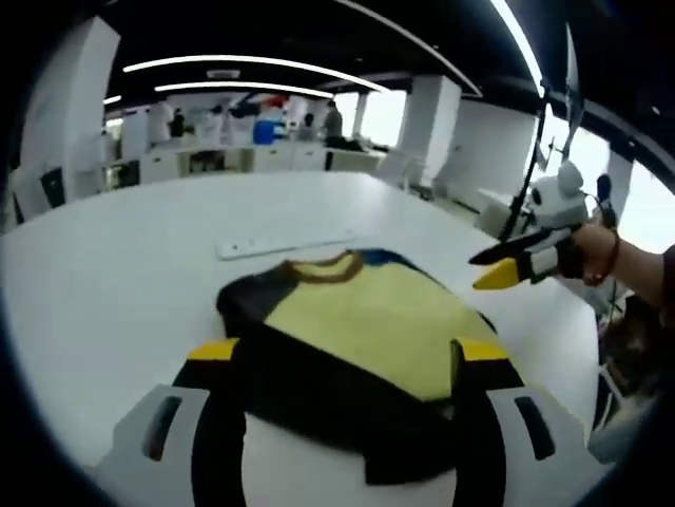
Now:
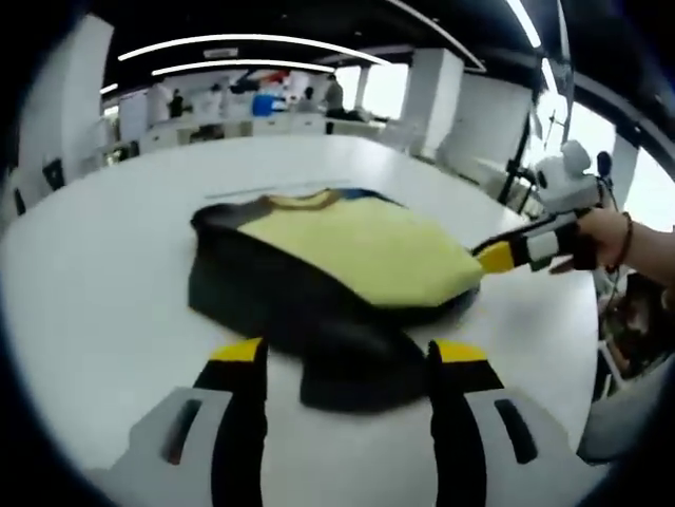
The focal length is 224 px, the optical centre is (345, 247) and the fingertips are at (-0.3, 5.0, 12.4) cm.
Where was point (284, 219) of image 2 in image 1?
[312, 296]
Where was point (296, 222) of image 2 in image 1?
[329, 302]
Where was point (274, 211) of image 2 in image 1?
[300, 285]
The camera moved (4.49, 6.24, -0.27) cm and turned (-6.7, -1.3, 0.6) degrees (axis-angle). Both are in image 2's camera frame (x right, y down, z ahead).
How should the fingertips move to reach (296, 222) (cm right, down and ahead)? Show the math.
Match in image 1: (329, 302)
Lens distortion: small
Corrected for the turn = (329, 302) rotated by (6.7, 1.3, -0.6) degrees = (335, 275)
Parallax in y = 275 - 222 = 53 px
Pixels from centre = 275 - 247 = 28 px
Depth = (focal length * move down - pixels from centre * move ahead) / parallax = (224 * 6.24 - 28 * (-0.27)) / 53 = (1397.76 - (-7.56)) / 53 = 1405.32 / 53 = 26.5 cm
Right of the camera = (x - centre x) * depth / focal length = (296 - 345) * 26.5 / 224 = -5.8 cm
Down from the camera = (y - centre y) * depth / focal length = (222 - 247) * 26.5 / 224 = -3.0 cm
Offset = (right, down, depth) - fingertips = (-5.8, -3.0, 26.5) - (-0.3, 5.0, 12.4) = (-5.5, -8.0, 14.1) cm
Is that point where the fingertips would close? no
